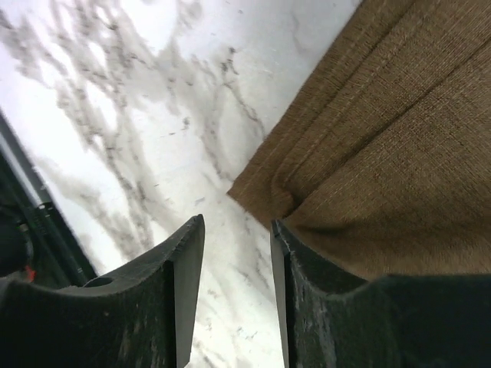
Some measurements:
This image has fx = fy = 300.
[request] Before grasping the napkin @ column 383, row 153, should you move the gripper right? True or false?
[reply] true
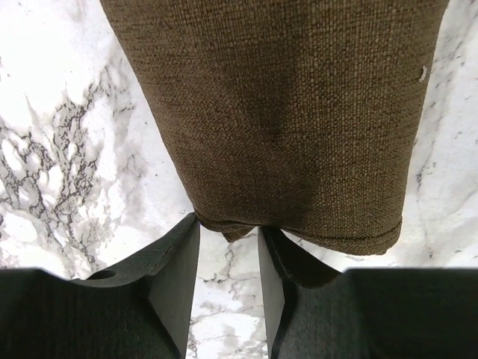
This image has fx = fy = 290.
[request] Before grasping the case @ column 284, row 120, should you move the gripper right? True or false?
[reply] true
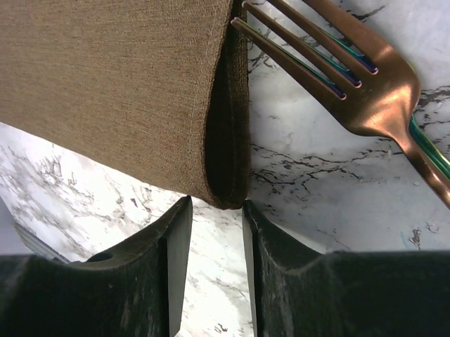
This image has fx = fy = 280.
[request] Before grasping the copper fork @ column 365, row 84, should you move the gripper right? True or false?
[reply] true
